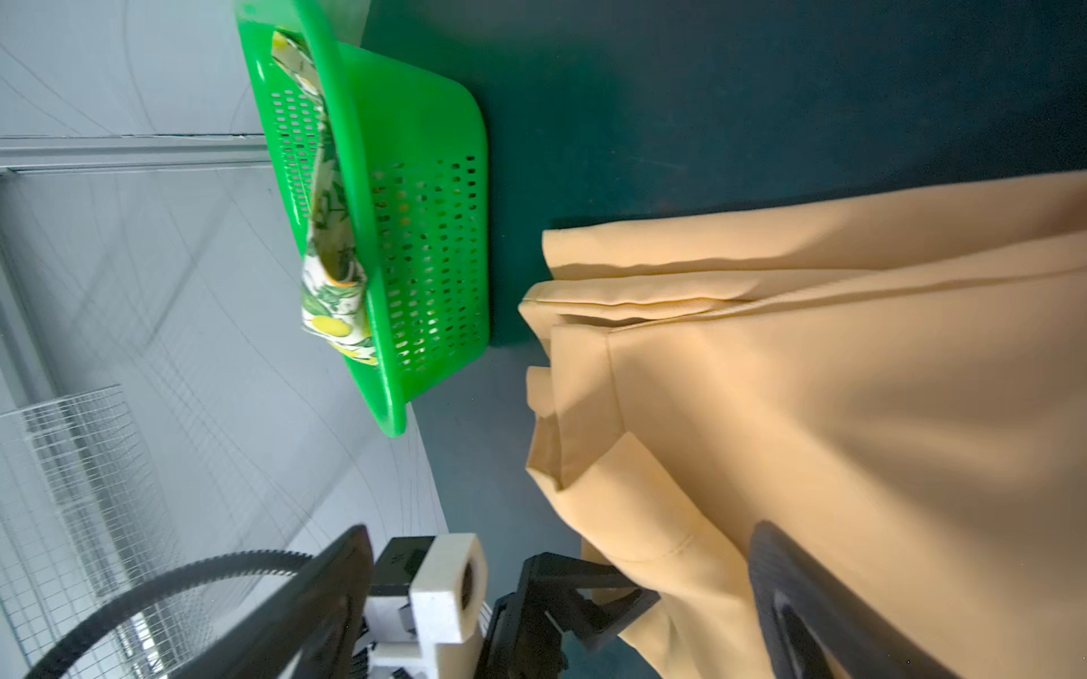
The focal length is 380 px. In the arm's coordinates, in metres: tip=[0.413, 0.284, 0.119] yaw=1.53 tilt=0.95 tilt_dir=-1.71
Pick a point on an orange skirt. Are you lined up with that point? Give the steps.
Orange skirt: pixel (824, 412)
Spot straight below the gripper: (743, 418)
Offset right in the image ≈ 0.022 m
Offset up in the image ≈ 0.013 m
Image right, in the arm's axes = (cos(yaw), sin(yaw)) = (cos(1.53), sin(1.53)) = (0.041, 0.999)
Image up, in the arm's axes = (-sin(yaw), cos(yaw)) = (-0.999, 0.041)
Move = offset right × image right + offset up × image up = 0.022 × (0.041, 0.999) + 0.013 × (-0.999, 0.041) = (-0.012, 0.023) m
Goal = tip + move = (0.413, 0.284) + (-0.012, 0.023) = (0.401, 0.307) m
Distance to move = √((-0.012)² + 0.023²) = 0.026 m
Lined up (within 0.02 m)? 0.026 ≥ 0.02, so no
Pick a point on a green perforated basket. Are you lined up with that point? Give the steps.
Green perforated basket: pixel (423, 205)
Spot straight below the gripper: (743, 418)
Offset right in the image ≈ -0.182 m
Offset up in the image ≈ 0.060 m
Image right, in the arm's axes = (cos(yaw), sin(yaw)) = (cos(1.53), sin(1.53)) = (0.041, 0.999)
Image up, in the arm's axes = (-sin(yaw), cos(yaw)) = (-0.999, 0.041)
Move = offset right × image right + offset up × image up = -0.182 × (0.041, 0.999) + 0.060 × (-0.999, 0.041) = (-0.067, -0.179) m
Goal = tip + move = (0.413, 0.284) + (-0.067, -0.179) = (0.346, 0.105) m
Distance to move = √((-0.067)² + (-0.179)²) = 0.191 m
Lined up (within 0.02 m)? 0.191 ≥ 0.02, so no
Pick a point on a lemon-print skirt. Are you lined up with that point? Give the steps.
Lemon-print skirt: pixel (329, 265)
Spot straight below the gripper: (743, 418)
Offset right in the image ≈ -0.154 m
Offset up in the image ≈ 0.040 m
Image right, in the arm's axes = (cos(yaw), sin(yaw)) = (cos(1.53), sin(1.53)) = (0.041, 0.999)
Image up, in the arm's axes = (-sin(yaw), cos(yaw)) = (-0.999, 0.041)
Move = offset right × image right + offset up × image up = -0.154 × (0.041, 0.999) + 0.040 × (-0.999, 0.041) = (-0.046, -0.152) m
Goal = tip + move = (0.413, 0.284) + (-0.046, -0.152) = (0.367, 0.132) m
Distance to move = √((-0.046)² + (-0.152)²) = 0.159 m
Lined up (within 0.02 m)? 0.159 ≥ 0.02, so no
